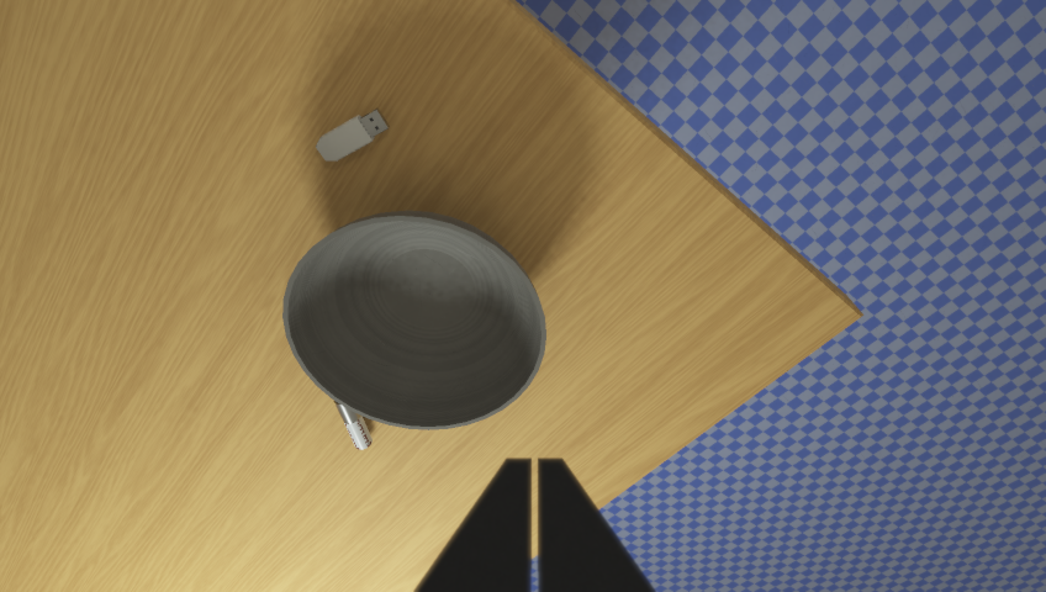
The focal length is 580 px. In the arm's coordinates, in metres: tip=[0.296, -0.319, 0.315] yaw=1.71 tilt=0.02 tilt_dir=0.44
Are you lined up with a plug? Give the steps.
Plug: at (352, 136)
Going straight down, the gripper lands at: (531, 141)
Gap right in the picture ≈ -0.103 m
Gap up in the picture ≈ 0.006 m
Picture right, in the arm's axes = (cos(yaw), sin(yaw)) = (cos(1.71), sin(1.71)) = (-0.139, 0.990)
Picture up, in the arm's axes = (-sin(yaw), cos(yaw)) = (-0.990, -0.139)
Move = gap right × picture right + gap up × picture up = -0.103 × (-0.139, 0.990) + 0.006 × (-0.990, -0.139) = (0.008, -0.103) m
Target = tip + move = (0.296, -0.319) + (0.008, -0.103) = (0.304, -0.422) m
Distance to move = √(0.008² + (-0.103)²) = 0.103 m
Lined up (within 0.02 m)? 0.103 ≥ 0.02, so no
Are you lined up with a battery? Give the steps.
Battery: at (355, 427)
Going straight down, the gripper lands at: (531, 141)
Gap right in the picture ≈ -0.137 m
Gap up in the picture ≈ -0.219 m
Picture right, in the arm's axes = (cos(yaw), sin(yaw)) = (cos(1.71), sin(1.71)) = (-0.139, 0.990)
Picture up, in the arm's axes = (-sin(yaw), cos(yaw)) = (-0.990, -0.139)
Move = gap right × picture right + gap up × picture up = -0.137 × (-0.139, 0.990) + (-0.219) × (-0.990, -0.139) = (0.236, -0.105) m
Target = tip + move = (0.296, -0.319) + (0.236, -0.105) = (0.532, -0.424) m
Distance to move = √(0.236² + (-0.105)²) = 0.258 m
Lined up (within 0.02 m)? 0.258 ≥ 0.02, so no
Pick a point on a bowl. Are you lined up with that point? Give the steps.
Bowl: at (415, 321)
Going straight down, the gripper lands at: (531, 141)
Gap right in the picture ≈ -0.082 m
Gap up in the picture ≈ -0.126 m
Picture right, in the arm's axes = (cos(yaw), sin(yaw)) = (cos(1.71), sin(1.71)) = (-0.139, 0.990)
Picture up, in the arm's axes = (-sin(yaw), cos(yaw)) = (-0.990, -0.139)
Move = gap right × picture right + gap up × picture up = -0.082 × (-0.139, 0.990) + (-0.126) × (-0.990, -0.139) = (0.136, -0.064) m
Target = tip + move = (0.296, -0.319) + (0.136, -0.064) = (0.432, -0.383) m
Distance to move = √(0.136² + (-0.064)²) = 0.150 m
Lined up (within 0.02 m)? 0.150 ≥ 0.02, so no
